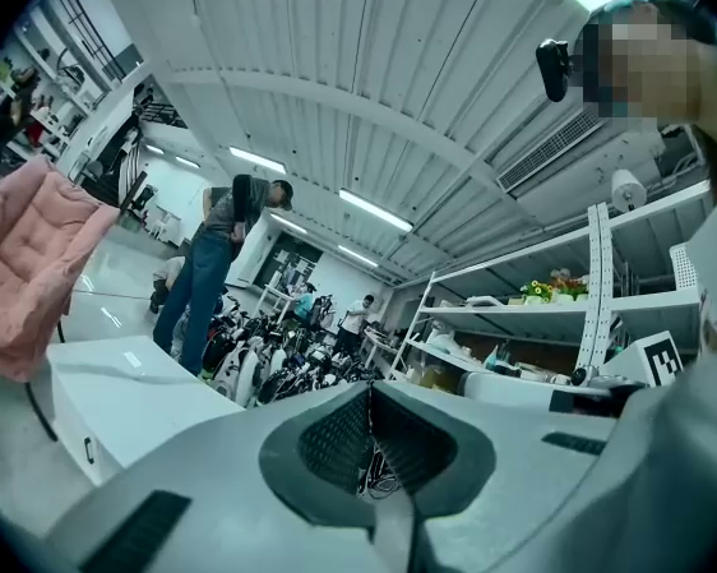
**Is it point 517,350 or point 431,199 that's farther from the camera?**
Point 431,199

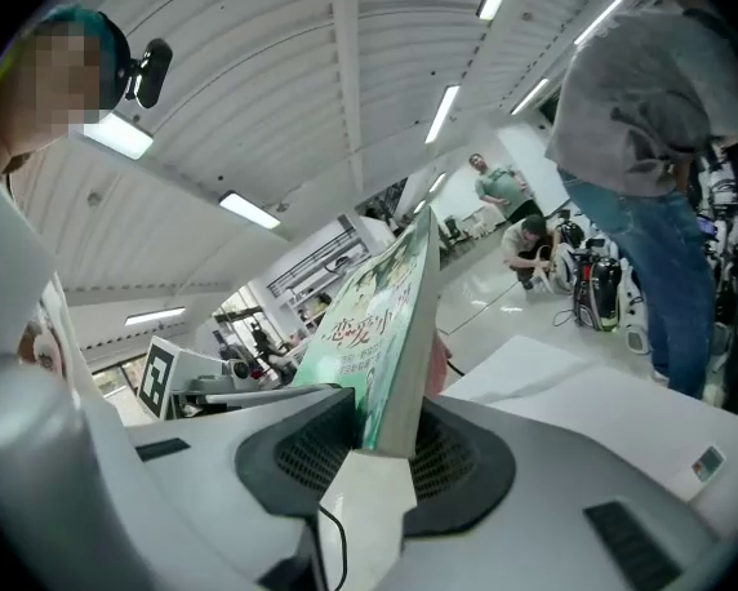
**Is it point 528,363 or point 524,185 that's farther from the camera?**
Point 524,185

